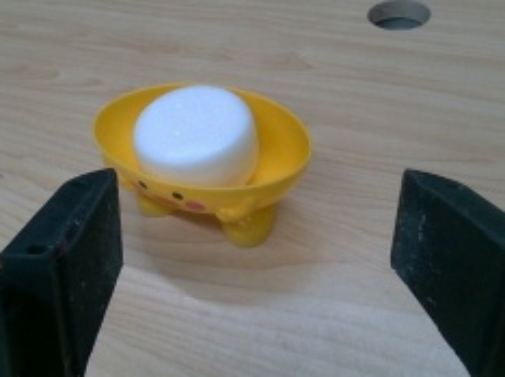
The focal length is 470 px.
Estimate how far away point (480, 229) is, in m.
0.075
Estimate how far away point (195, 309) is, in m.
0.240
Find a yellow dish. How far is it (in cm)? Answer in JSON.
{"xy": [244, 203], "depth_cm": 22.3}
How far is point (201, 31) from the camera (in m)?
0.425
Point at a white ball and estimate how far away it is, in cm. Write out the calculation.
Position in the image: (195, 136)
Opposite edges: (134, 136), (255, 136)
Apparent size = 255 - 134 = 121 px
True size ≈ 6.2 cm
Distance = focal length × true size / apparent size = 470 × 6.2 / 121 = 24.1 cm
